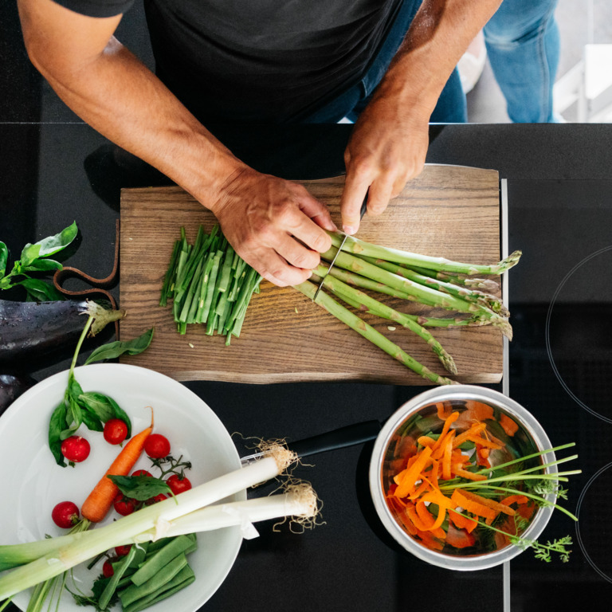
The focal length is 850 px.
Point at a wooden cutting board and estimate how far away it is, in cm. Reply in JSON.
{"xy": [289, 312], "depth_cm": 92.0}
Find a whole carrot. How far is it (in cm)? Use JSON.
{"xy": [116, 468], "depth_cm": 86.6}
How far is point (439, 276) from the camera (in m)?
0.921
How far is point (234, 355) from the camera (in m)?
0.913
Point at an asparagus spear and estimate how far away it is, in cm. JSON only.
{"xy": [421, 259], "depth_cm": 90.9}
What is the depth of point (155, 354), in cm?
91.4
